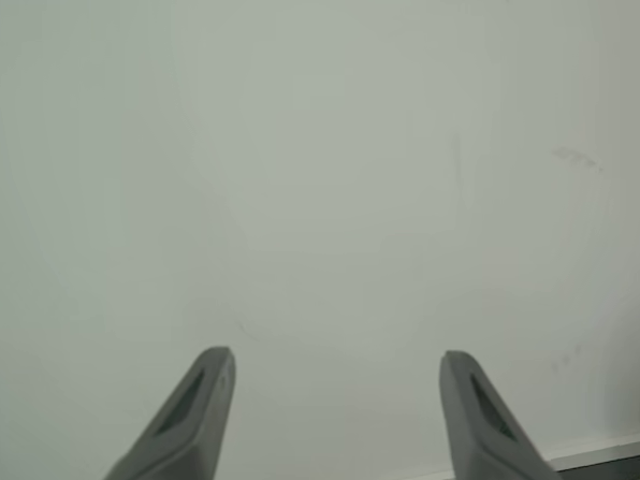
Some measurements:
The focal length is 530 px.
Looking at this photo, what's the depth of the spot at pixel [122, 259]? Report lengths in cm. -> The spot at pixel [122, 259] sits 68.4 centimetres from the camera.
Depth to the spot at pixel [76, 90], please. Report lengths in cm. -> Seen from the camera, the spot at pixel [76, 90] lies at a depth of 62.1 centimetres.
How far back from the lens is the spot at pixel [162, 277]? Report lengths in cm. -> From the viewpoint of this photo, the spot at pixel [162, 277] is 68.2 centimetres away.
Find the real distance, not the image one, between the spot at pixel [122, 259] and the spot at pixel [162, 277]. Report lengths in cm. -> The distance of the spot at pixel [122, 259] from the spot at pixel [162, 277] is about 5.5 centimetres.
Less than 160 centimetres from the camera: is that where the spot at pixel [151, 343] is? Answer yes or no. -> yes
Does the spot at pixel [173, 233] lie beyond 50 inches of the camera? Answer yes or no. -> no
